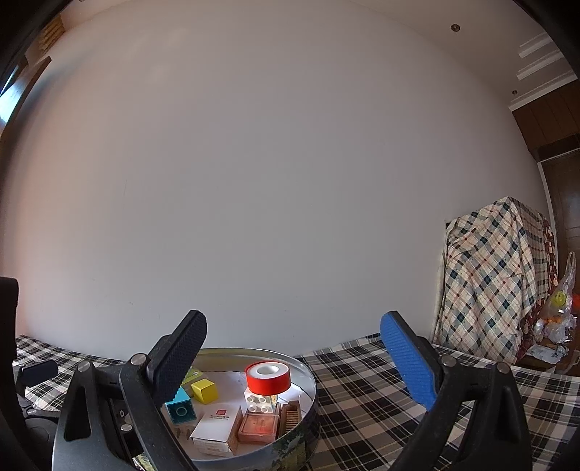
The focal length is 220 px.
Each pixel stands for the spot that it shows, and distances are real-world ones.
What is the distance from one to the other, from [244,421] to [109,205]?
1.632ft

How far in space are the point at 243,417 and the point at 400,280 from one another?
1.619 feet

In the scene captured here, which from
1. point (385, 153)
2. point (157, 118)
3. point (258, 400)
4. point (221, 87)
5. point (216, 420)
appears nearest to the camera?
point (216, 420)

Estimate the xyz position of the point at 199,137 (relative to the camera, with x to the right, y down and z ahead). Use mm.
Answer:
(-207, -250, 419)

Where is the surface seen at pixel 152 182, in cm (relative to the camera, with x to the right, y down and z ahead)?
(-30.1, -14.6, 39.7)

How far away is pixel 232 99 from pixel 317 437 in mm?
649

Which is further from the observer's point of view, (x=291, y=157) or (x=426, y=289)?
(x=426, y=289)

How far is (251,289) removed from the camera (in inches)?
17.33

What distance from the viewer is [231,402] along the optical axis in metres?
0.26

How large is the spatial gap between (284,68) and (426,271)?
28.00 inches

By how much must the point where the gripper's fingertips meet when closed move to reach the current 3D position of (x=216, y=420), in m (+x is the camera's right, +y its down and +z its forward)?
(-0.085, 0.151, 0.051)

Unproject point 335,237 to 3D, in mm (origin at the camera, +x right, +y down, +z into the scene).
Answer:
(97, -28, 492)

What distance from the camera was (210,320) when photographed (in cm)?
41.4

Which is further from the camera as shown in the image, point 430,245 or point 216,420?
point 430,245

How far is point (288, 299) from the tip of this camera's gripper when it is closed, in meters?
0.34

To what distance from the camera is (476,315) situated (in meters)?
0.44

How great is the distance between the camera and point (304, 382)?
0.27 m

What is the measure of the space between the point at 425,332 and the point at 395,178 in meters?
0.47

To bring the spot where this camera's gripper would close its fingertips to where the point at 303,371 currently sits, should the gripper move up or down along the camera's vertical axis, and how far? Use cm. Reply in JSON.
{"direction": "down", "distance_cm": 12.6}

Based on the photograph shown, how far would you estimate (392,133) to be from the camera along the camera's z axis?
554mm

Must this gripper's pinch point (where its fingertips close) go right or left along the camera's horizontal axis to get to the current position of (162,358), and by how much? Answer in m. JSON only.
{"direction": "left", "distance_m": 0.049}

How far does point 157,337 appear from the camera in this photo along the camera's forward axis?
0.38 meters

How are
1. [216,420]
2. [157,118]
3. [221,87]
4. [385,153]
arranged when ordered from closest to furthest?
[216,420]
[157,118]
[221,87]
[385,153]

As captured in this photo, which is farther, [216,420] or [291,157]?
[291,157]

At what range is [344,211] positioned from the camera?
501mm

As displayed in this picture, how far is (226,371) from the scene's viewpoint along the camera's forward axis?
33.3cm

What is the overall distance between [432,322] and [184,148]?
82.4cm
